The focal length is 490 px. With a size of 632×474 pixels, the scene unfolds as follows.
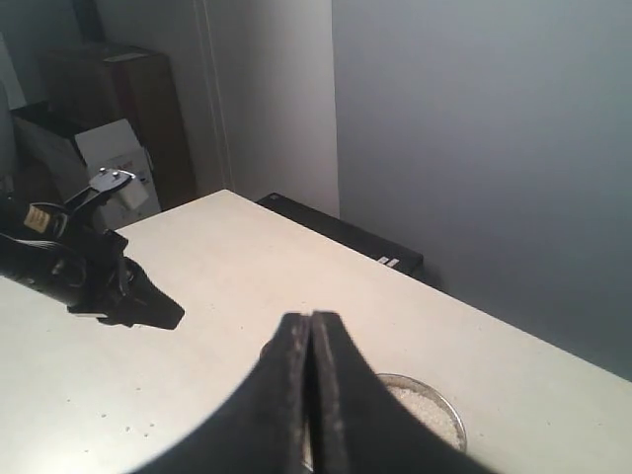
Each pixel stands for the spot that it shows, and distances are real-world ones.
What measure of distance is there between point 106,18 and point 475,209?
2002 millimetres

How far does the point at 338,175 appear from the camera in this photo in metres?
1.301

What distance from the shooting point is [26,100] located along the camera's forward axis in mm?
2253

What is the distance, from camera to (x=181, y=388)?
24.73 inches

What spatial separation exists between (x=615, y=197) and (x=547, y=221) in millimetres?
124

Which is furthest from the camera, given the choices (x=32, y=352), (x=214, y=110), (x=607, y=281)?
(x=214, y=110)

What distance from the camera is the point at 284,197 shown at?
5.232 ft

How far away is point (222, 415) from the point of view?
7.3cm

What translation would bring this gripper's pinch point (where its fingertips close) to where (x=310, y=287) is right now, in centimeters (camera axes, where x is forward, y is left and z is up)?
(69.6, 0.6, -8.7)

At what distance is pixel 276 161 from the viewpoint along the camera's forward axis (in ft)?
5.124

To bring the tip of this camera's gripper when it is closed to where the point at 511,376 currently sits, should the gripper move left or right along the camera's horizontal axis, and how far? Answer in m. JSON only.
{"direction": "right", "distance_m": 0.247}

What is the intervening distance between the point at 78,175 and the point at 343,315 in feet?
4.739

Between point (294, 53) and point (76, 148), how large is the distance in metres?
0.910

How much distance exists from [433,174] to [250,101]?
0.743 meters

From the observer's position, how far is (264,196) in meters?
1.710

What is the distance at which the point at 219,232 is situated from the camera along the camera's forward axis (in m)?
1.016

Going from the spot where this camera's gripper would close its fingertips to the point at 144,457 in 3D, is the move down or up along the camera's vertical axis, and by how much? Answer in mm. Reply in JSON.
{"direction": "down", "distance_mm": 233}

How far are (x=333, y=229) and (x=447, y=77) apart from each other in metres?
0.546

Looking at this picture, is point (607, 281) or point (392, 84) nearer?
point (607, 281)

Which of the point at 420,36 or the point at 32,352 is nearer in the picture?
the point at 32,352

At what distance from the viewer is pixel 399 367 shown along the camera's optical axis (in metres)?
0.641

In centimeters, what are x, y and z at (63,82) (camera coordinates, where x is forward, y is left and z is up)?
(201.5, 102.9, 55.3)

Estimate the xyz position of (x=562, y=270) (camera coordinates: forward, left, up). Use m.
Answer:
(0.887, -0.448, -0.096)

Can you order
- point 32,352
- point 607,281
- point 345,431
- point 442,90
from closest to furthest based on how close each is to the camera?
point 345,431 < point 32,352 < point 607,281 < point 442,90

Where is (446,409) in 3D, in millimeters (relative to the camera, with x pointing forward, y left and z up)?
(494, -133, -194)

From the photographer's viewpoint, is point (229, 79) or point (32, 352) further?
point (229, 79)

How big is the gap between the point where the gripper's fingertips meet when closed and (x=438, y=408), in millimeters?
432
